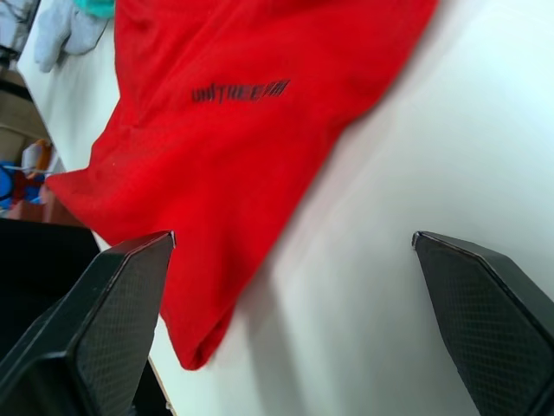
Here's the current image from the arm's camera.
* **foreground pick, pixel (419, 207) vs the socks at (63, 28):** Pixel (419, 207).
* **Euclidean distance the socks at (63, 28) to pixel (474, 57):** 44 cm.
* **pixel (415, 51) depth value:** 11 cm.
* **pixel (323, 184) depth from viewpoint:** 13 cm.
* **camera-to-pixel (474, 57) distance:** 10 cm.
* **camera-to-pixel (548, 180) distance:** 9 cm.
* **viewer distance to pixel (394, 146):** 11 cm.
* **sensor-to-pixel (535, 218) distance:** 9 cm.
